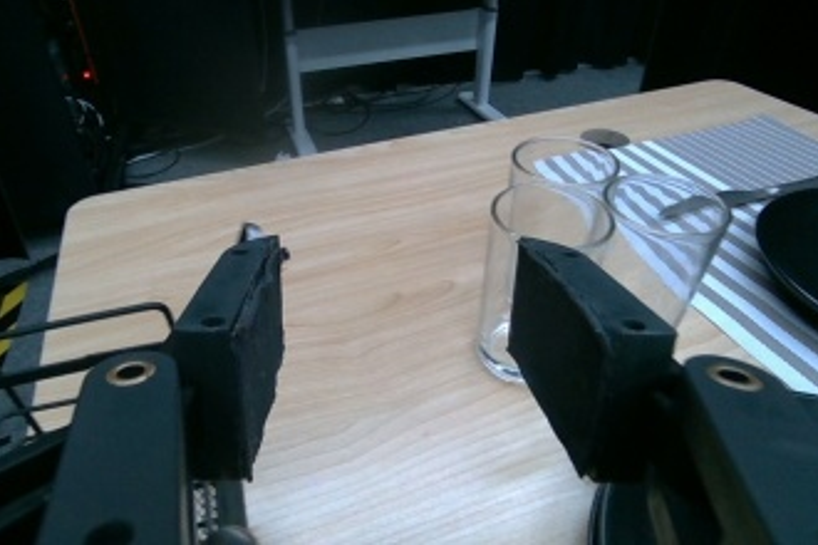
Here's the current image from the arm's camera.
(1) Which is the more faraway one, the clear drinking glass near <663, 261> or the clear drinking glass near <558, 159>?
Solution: clear drinking glass near <558, 159>
